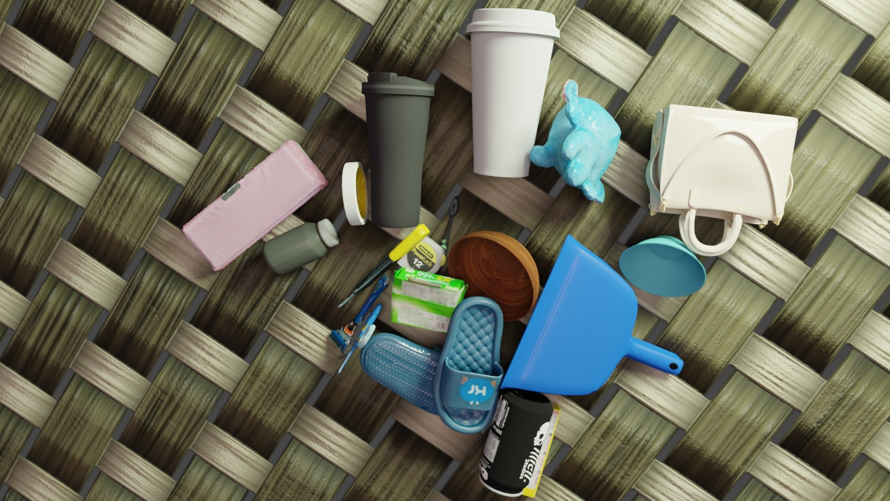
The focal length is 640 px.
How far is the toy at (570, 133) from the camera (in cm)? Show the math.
Edges: (568, 79), (602, 202)
Actual size across the line of sight ~ 17.8 cm
Size in the image = sqrt((602 - 568)**2 + (202 - 79)**2) = 128 px
Distance from the camera = focal length * actual size / size in the image = 640 * 17.8 / 128 = 89.0 cm
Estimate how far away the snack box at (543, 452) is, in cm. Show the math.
Edges: (559, 408), (527, 497)
Actual size across the line of sight ~ 15.0 cm
Size in the image = sqrt((559 - 527)**2 + (497 - 408)**2) = 95 px
Distance from the camera = focal length * actual size / size in the image = 640 * 15.0 / 95 = 101.1 cm
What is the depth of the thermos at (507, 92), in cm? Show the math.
Edges: (513, 8), (513, 177)
Actual size across the line of sight ~ 24.2 cm
Size in the image = 177 - 8 = 169 px
Distance from the camera = focal length * actual size / size in the image = 640 * 24.2 / 169 = 91.6 cm
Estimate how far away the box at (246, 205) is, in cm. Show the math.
Edges: (198, 251), (311, 160)
Actual size across the line of sight ~ 22.7 cm
Size in the image = sqrt((311 - 198)**2 + (251 - 160)**2) = 145 px
Distance from the camera = focal length * actual size / size in the image = 640 * 22.7 / 145 = 100.2 cm
